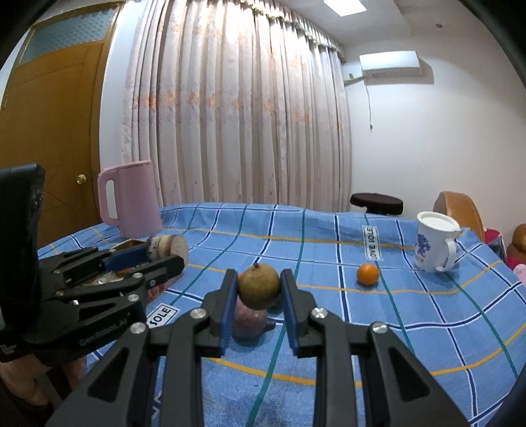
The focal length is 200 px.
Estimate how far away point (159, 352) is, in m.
0.062
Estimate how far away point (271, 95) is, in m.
1.386
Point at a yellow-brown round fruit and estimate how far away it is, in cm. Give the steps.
Position in the image: (258, 283)
Opposite edges: (258, 263), (259, 310)
Apparent size = √((259 - 258)² + (310 - 263)²) = 47 px
True size ≈ 2.8 cm
Depth = focal length · true size / apparent size = 200 · 2.8 / 47 = 11.9 cm
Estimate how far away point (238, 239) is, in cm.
46.6
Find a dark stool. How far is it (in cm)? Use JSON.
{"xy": [377, 203], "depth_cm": 177.6}
